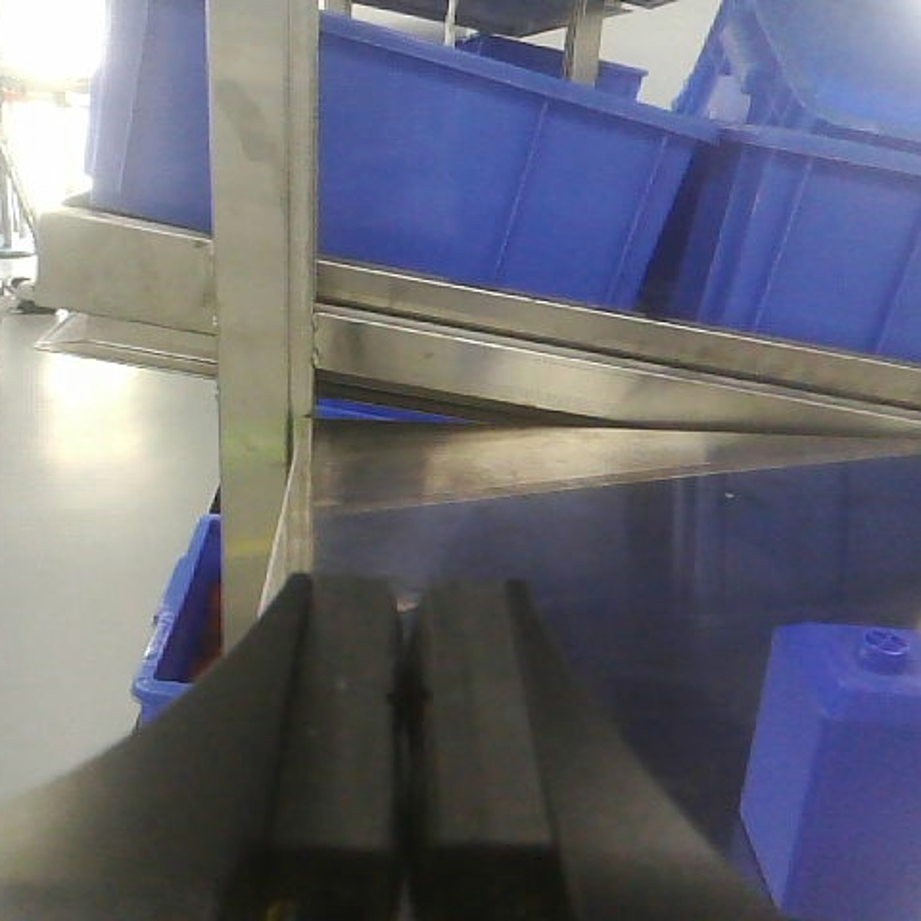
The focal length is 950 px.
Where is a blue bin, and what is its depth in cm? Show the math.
Position in the image: (827, 240)
Endpoints: (839, 347), (877, 149)
Size in pixels = √((877 - 839)² + (347 - 149)²) = 202 px
Actual size ≈ 14.6 cm
Depth = focal length × actual size / size in pixels = 950 × 14.6 / 202 = 68.7 cm
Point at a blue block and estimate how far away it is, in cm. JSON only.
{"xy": [873, 739], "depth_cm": 24.8}
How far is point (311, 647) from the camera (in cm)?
9.7
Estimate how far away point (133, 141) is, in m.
0.67
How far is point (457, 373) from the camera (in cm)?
64.7
